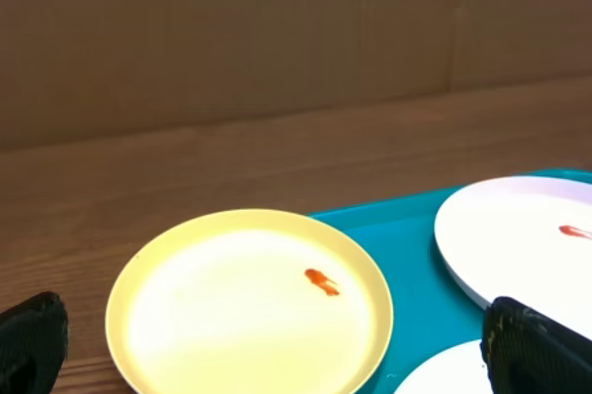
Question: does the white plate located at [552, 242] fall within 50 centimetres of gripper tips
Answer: yes

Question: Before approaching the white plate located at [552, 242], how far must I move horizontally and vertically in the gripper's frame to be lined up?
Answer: right 21.9 centimetres, then down 13.1 centimetres

